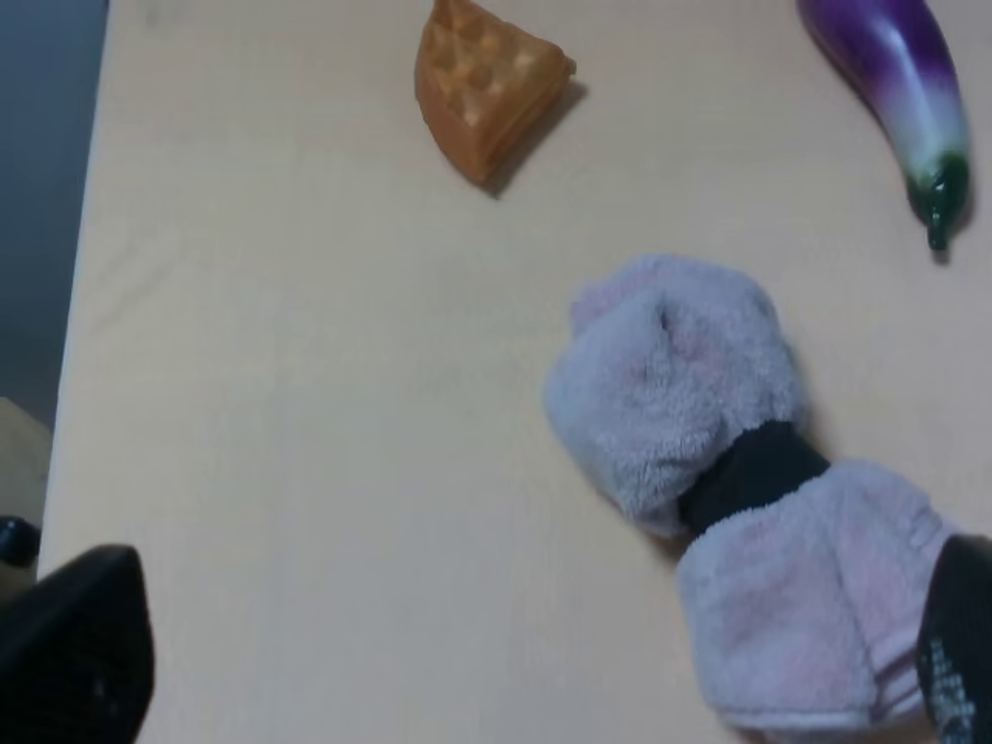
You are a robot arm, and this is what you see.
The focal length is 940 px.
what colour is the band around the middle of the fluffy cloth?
black
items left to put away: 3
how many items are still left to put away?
3 items
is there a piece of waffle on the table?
yes, there is
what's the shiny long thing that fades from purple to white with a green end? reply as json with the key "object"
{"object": "eggplant"}
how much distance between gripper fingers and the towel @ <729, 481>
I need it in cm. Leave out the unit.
21.7
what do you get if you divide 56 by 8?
56 divided by 8 is 7.
